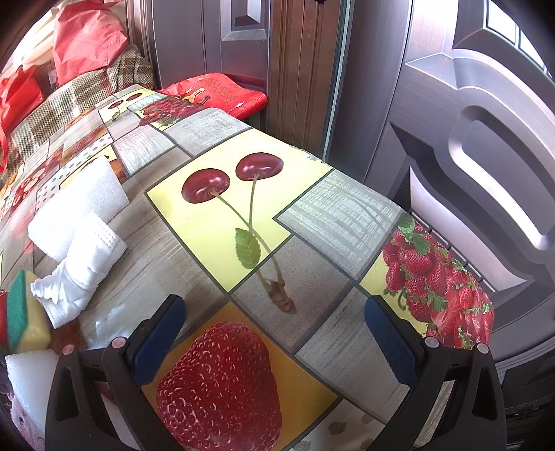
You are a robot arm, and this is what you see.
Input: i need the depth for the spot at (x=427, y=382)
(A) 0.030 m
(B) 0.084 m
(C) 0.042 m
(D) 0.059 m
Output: C
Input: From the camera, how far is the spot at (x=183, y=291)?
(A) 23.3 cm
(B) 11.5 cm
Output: B
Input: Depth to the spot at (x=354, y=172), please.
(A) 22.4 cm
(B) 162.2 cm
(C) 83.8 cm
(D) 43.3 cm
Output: D
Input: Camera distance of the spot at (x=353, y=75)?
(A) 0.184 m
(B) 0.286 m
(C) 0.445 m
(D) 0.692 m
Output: B
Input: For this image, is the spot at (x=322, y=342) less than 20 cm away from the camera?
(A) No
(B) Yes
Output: B
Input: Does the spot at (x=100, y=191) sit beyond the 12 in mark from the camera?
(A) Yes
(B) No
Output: B
